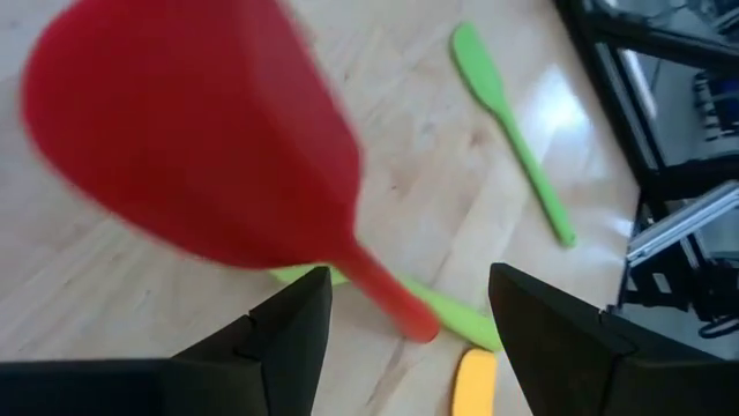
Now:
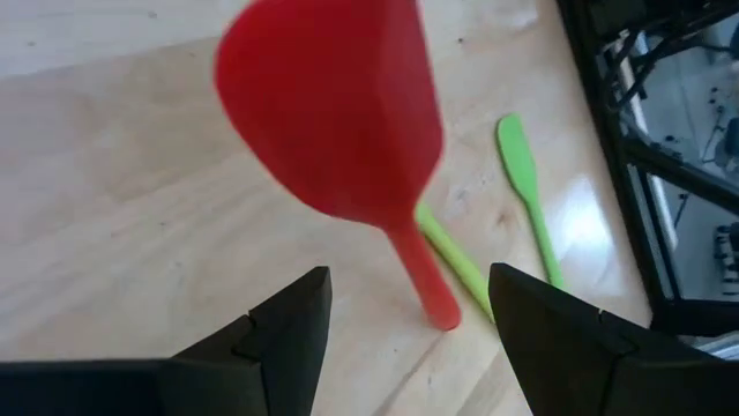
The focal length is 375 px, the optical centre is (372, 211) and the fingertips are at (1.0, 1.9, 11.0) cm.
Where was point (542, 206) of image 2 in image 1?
[514, 113]
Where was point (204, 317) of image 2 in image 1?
[193, 331]
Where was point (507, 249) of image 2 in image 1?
[485, 169]
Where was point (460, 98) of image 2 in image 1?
[404, 21]
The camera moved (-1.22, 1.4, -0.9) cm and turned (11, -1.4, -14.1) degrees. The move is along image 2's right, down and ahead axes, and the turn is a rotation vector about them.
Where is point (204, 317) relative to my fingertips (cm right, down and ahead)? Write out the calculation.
In image 1: (193, 331)
Lens distortion: small
Corrected for the turn = (193, 331) rotated by (-11, 1.4, 14.1) degrees = (157, 363)
Parallax in x = 157 - 204 = -47 px
Pixels from centre = 157 - 372 = -215 px
Depth = (focal length * move right - pixels from centre * move ahead) / parallax = (375 * (-1.22) - (-215) * (-0.9)) / (-47) = (-457.5 - 193.5) / (-47) = -651 / (-47) = 13.9 cm
Right of the camera = (x - centre x) * depth / focal length = (204 - 372) * 13.9 / 375 = -6.2 cm
Down from the camera = (y - centre y) * depth / focal length = (317 - 211) * 13.9 / 375 = 3.9 cm
Offset = (right, down, depth) - fingertips = (-6.2, 3.9, 13.9) - (1.0, 1.9, 11.0) = (-7.2, 2.0, 2.9) cm
Would the fingertips close on that exact spot? no
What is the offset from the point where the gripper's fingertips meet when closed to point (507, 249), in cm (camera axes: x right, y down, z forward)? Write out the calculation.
In image 1: (485, 169)
Lens distortion: small
Corrected for the turn = (485, 169) rotated by (-11, 1.4, 14.1) degrees = (494, 271)
Parallax in y = 271 - 249 = 22 px
Pixels from centre = 271 - 211 = 60 px
Depth = (focal length * move down - pixels from centre * move ahead) / parallax = (375 * 1.4 - 60 * (-0.9)) / 22 = (525 - (-54)) / 22 = 579 / 22 = 26.3 cm
Right of the camera = (x - centre x) * depth / focal length = (507 - 372) * 26.3 / 375 = 9.5 cm
Down from the camera = (y - centre y) * depth / focal length = (249 - 211) * 26.3 / 375 = 2.7 cm
Offset = (right, down, depth) - fingertips = (9.5, 2.7, 26.3) - (1.0, 1.9, 11.0) = (8.5, 0.8, 15.3) cm
Would the fingertips close on that exact spot? no
